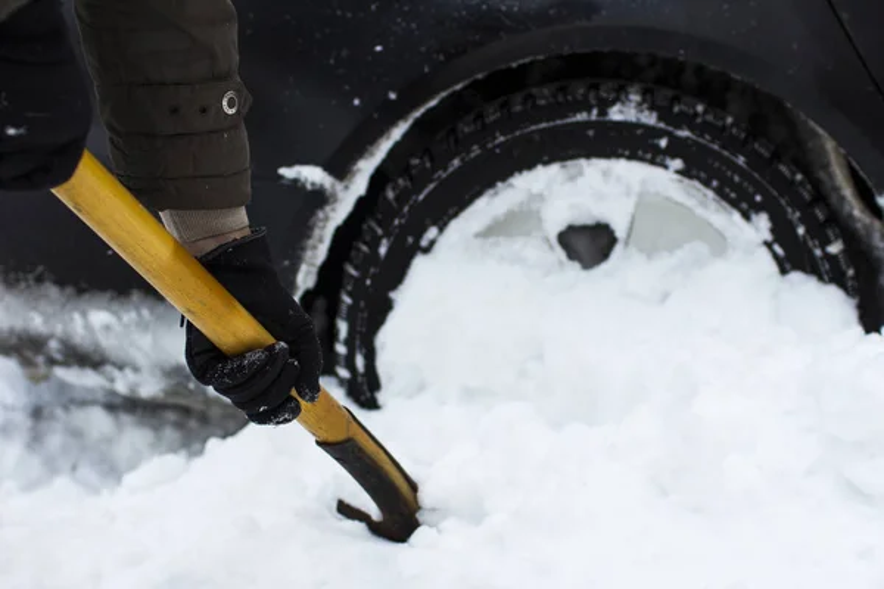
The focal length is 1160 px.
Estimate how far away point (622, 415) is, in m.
1.366
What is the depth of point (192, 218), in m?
1.093
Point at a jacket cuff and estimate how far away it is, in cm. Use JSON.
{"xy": [204, 223], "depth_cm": 109.8}
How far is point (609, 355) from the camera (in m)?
1.403
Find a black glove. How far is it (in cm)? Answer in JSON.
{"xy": [270, 362], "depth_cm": 106.8}
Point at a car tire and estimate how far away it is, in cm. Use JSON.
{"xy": [556, 142], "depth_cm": 129.3}
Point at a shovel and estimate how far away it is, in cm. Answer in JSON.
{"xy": [239, 337], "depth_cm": 106.7}
